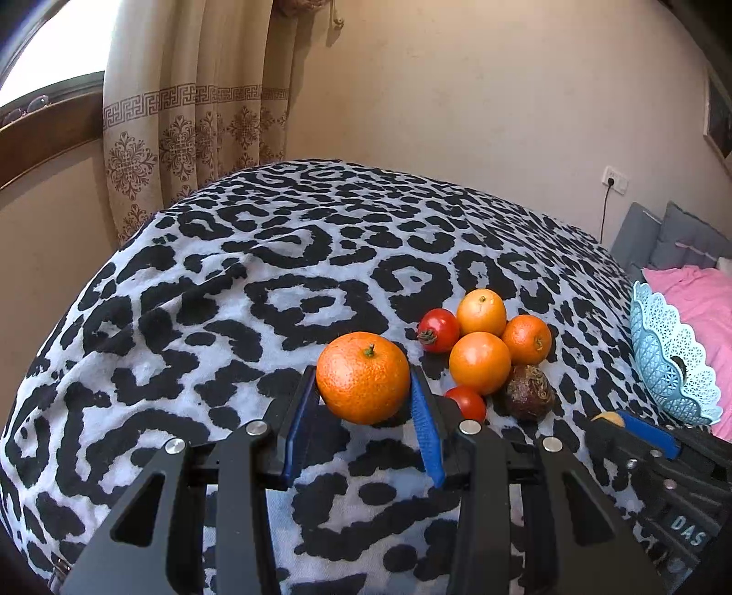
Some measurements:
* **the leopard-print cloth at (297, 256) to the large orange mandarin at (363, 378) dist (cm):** 15.3
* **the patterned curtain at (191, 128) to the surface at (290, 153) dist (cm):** 73.9
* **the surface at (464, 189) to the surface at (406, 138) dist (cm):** 70.5
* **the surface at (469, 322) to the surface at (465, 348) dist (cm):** 3.6
